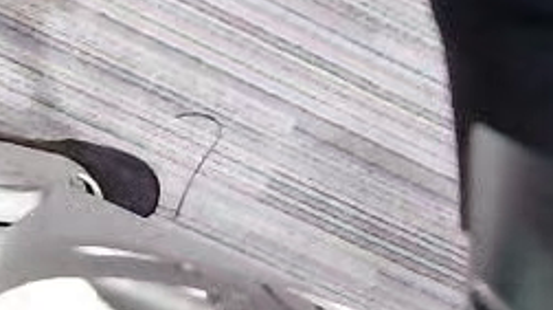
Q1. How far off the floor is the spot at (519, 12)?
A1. 21.4 inches

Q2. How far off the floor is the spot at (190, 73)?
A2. 0.0 inches

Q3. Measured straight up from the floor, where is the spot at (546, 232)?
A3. 20.9 inches

